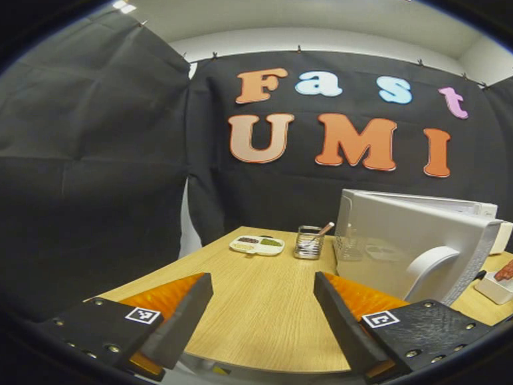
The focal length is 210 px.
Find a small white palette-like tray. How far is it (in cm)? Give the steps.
Position in the image: (253, 245)
Endpoints: (231, 242), (283, 247)
Apparent span = sqrt((283 - 231)**2 + (247 - 242)**2) = 52 px
Actual span ~ 17.3 cm
Depth = focal length * actual span / apparent span = 210 * 17.3 / 52 = 69.9 cm
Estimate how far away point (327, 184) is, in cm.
92.9
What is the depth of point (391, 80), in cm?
83.0
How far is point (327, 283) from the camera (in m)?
0.130
